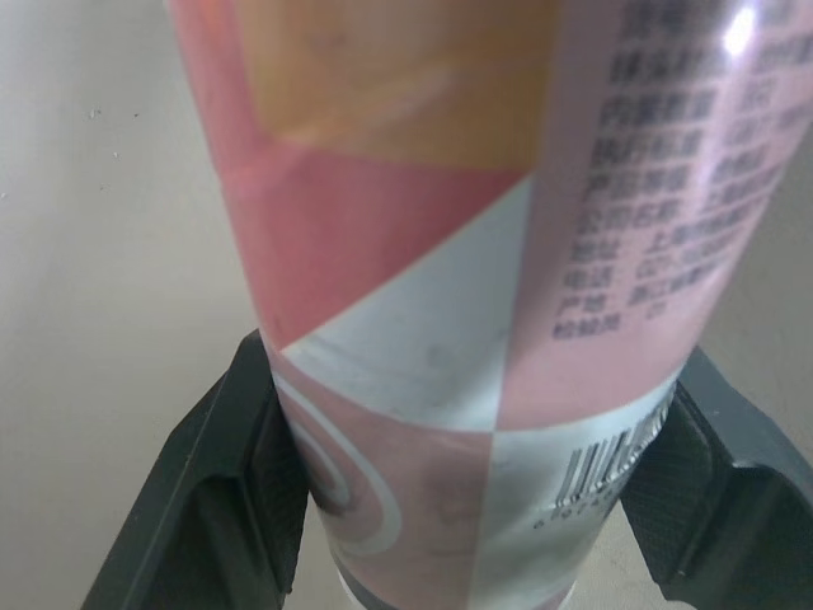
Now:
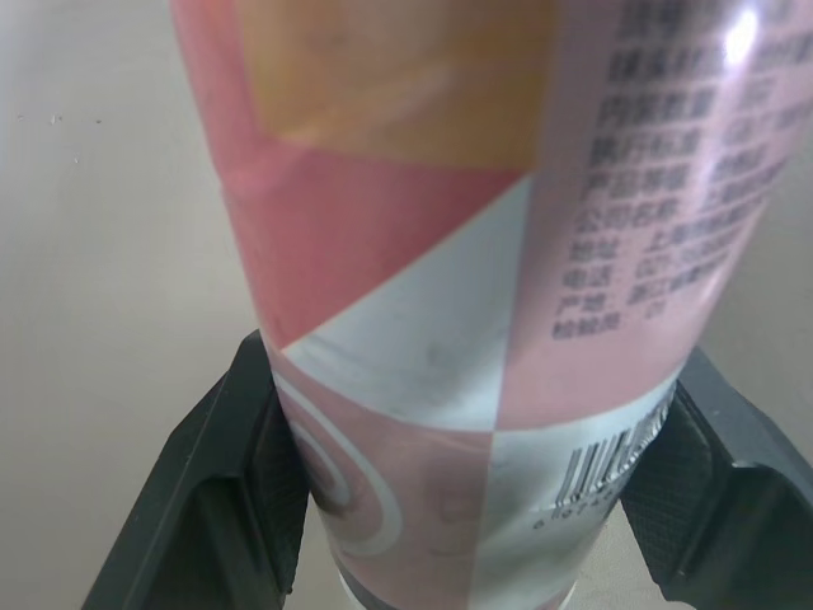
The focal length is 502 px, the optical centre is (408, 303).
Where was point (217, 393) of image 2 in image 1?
on the gripper
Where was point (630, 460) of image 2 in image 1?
on the gripper
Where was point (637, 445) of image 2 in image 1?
on the gripper
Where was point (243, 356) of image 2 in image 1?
on the gripper
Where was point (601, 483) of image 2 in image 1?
on the gripper
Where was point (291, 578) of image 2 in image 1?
on the gripper
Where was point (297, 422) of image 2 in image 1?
on the gripper
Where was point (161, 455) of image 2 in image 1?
on the gripper
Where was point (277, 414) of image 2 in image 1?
on the gripper
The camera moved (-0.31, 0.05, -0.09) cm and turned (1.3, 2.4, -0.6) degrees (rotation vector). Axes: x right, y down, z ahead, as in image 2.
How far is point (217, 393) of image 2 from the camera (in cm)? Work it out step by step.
Same point in image 1: it moves with the camera, so can't triangulate
Depth ≈ 6.6 cm
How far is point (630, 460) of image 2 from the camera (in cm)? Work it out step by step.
Same point in image 1: it moves with the camera, so can't triangulate
Depth ≈ 6.2 cm
